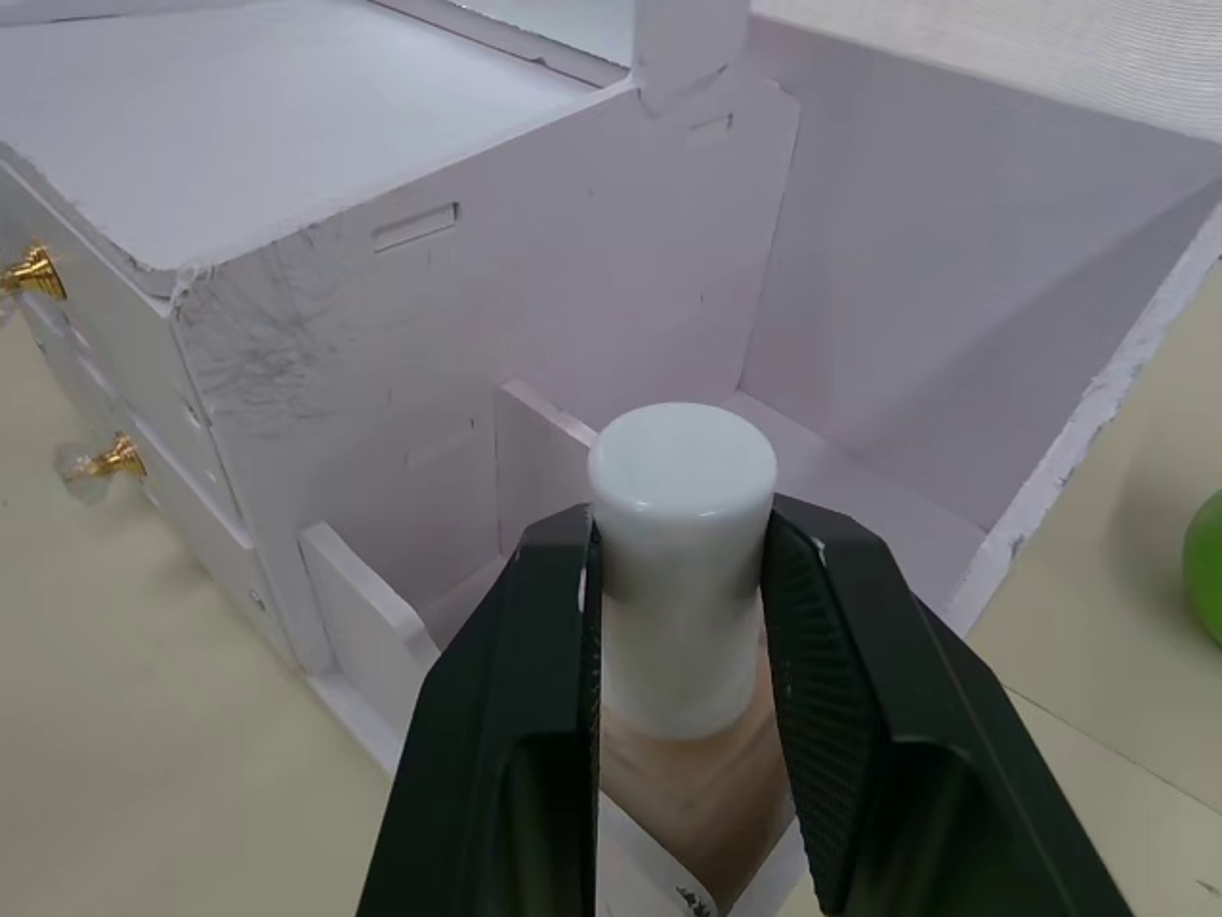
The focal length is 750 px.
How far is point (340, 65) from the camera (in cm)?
19.7
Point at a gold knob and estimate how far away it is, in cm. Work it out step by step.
Pixel: (31, 276)
Endpoints: (32, 291), (36, 245)
Size in the image = √((36 − 32)² + (291 − 245)²) = 46 px
Real size ≈ 1.0 cm
Distance = focal length × real size ÷ size in the image = 750 × 1.0 ÷ 46 = 16.3 cm
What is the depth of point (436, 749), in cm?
6.2
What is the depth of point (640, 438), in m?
0.10
